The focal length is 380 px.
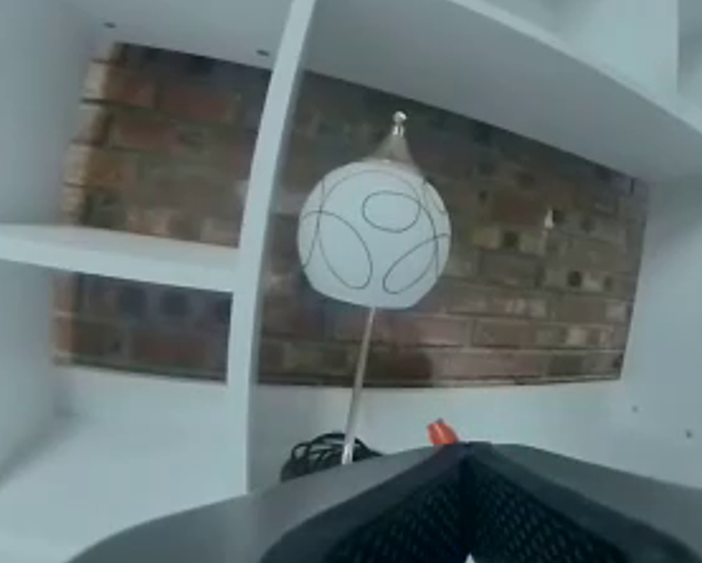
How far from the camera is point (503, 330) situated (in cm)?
65.5

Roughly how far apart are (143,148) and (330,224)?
0.390 m

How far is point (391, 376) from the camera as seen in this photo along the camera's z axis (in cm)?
62.9

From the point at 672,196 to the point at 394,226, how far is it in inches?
25.25

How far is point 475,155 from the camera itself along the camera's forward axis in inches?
23.54

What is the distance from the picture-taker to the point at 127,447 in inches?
17.37

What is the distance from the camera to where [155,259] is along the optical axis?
27.1 cm

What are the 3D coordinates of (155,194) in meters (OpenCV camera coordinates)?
(-0.277, -0.117, 0.532)

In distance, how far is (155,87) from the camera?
0.508 meters

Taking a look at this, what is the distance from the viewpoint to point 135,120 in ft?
1.677

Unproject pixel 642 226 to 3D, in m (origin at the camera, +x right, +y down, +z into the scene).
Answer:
(0.642, -0.118, 0.686)

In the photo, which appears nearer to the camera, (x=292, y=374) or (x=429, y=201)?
(x=429, y=201)

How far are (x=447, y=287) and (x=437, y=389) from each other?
0.168 metres

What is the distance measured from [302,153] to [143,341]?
0.356 m

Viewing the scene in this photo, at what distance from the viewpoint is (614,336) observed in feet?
2.331

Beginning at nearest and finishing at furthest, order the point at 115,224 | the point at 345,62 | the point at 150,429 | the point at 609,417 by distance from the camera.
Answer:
the point at 345,62 → the point at 150,429 → the point at 115,224 → the point at 609,417

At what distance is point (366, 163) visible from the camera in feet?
0.989

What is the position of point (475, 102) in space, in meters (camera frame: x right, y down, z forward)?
(0.159, -0.243, 0.465)

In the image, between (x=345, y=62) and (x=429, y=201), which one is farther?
(x=345, y=62)

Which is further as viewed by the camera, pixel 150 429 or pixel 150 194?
pixel 150 194

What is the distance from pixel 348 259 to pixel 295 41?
0.163m

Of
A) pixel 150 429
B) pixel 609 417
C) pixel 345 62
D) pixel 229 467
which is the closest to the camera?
pixel 229 467

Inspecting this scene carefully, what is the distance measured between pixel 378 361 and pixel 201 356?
269 millimetres
